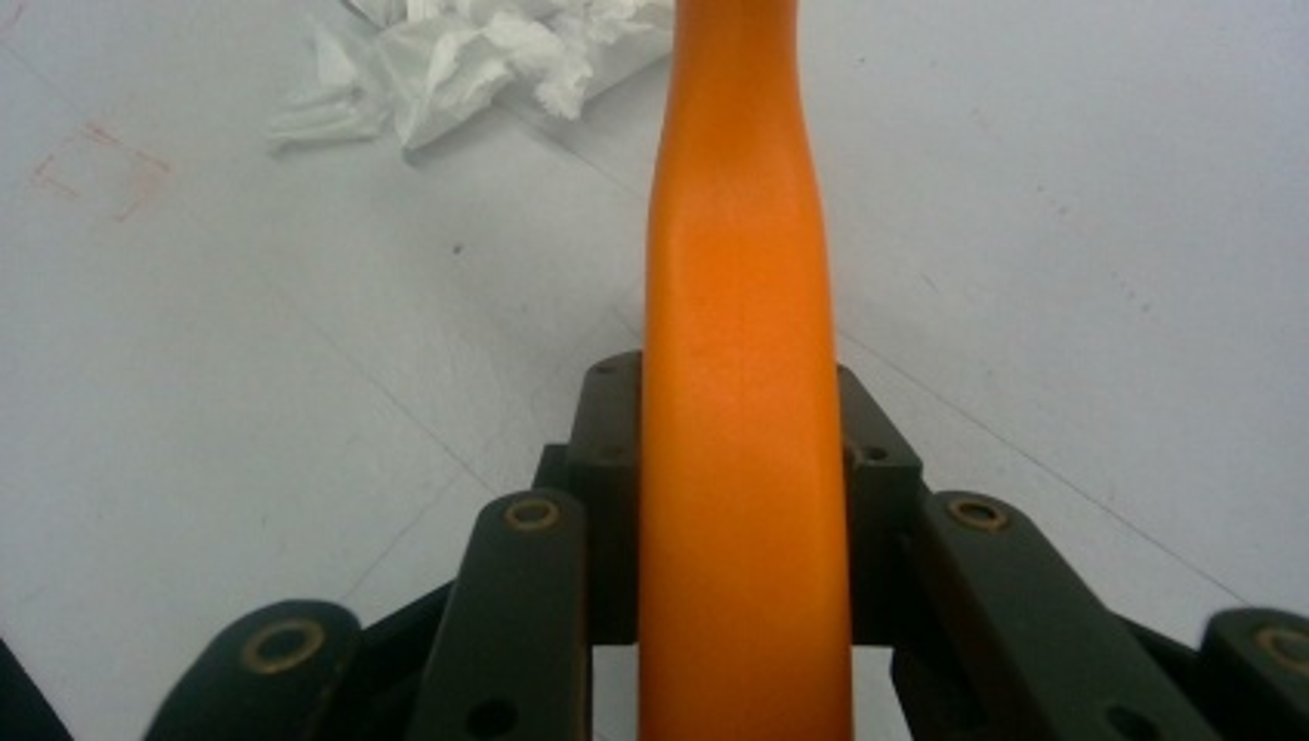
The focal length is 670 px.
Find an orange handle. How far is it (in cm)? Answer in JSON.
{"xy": [742, 501], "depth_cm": 7.3}
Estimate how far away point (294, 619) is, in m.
0.06
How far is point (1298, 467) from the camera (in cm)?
16.1
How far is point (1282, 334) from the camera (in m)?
0.17
